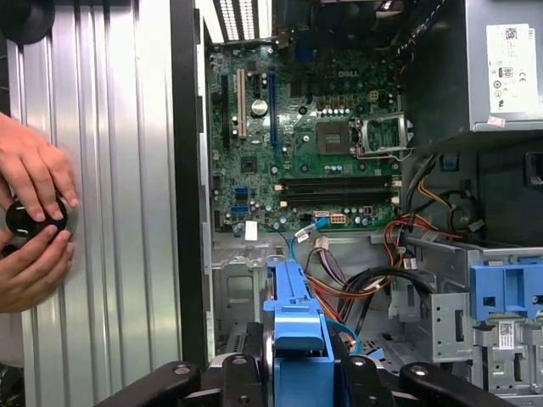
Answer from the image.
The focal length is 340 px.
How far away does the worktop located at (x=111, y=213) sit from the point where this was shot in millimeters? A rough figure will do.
456 mm.
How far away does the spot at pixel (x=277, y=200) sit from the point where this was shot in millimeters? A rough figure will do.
439 mm.
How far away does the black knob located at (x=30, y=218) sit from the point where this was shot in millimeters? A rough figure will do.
408 mm.
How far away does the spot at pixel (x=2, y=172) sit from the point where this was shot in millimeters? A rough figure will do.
390 mm.
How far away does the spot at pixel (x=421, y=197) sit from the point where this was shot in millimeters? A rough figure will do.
450 mm.
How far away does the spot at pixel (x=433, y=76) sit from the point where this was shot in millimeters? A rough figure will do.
357 mm.
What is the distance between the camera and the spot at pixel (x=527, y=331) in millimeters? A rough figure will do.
289 mm.
